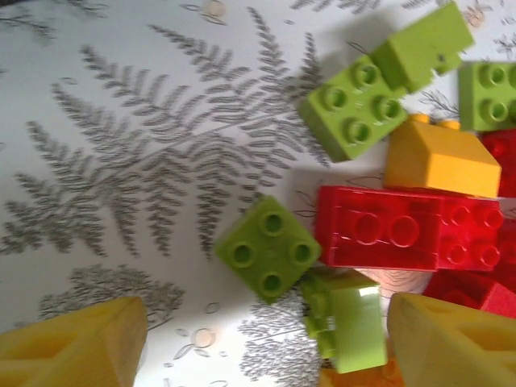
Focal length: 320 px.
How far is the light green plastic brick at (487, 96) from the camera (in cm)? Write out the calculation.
Actual size ≈ 3.2 cm
Edges: (487, 63), (487, 131)
Size in the image = 131 - 63 = 68 px
Distance = focal length * actual size / size in the image = 320 * 3.2 / 68 = 15.1 cm
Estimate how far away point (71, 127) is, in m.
0.127
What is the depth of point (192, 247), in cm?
13.6
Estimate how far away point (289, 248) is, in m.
0.119
